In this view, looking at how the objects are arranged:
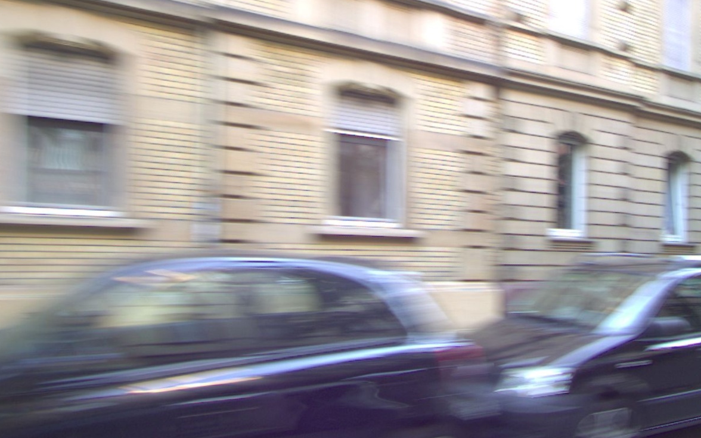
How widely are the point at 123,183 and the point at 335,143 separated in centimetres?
311

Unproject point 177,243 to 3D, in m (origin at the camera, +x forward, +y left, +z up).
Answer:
(7.47, 2.17, -0.30)

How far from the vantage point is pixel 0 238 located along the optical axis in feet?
21.8

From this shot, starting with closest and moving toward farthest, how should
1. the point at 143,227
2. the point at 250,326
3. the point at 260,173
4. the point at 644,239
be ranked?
the point at 250,326, the point at 143,227, the point at 260,173, the point at 644,239

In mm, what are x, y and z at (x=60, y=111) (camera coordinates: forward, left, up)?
(7135, 3424, 1212)

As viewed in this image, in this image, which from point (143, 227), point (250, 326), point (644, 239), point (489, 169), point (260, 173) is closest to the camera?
point (250, 326)

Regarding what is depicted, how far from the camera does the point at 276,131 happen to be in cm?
803

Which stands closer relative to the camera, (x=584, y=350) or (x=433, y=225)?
(x=584, y=350)

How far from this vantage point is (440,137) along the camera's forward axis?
9236mm

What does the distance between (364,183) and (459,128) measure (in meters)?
1.77

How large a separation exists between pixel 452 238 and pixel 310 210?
2491mm

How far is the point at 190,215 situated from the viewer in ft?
25.0

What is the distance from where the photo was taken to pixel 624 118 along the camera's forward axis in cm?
1125

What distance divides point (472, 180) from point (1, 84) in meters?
6.55

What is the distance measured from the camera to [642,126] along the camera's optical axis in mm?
11715

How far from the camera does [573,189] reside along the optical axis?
1089 centimetres

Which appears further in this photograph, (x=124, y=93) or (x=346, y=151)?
(x=346, y=151)

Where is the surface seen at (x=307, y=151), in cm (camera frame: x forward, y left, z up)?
(821, 59, 89)

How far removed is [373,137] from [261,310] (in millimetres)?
6260

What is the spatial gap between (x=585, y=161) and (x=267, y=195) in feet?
20.6

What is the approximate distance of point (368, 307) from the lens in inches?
137

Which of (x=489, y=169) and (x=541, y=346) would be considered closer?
(x=541, y=346)

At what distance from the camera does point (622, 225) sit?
11116mm
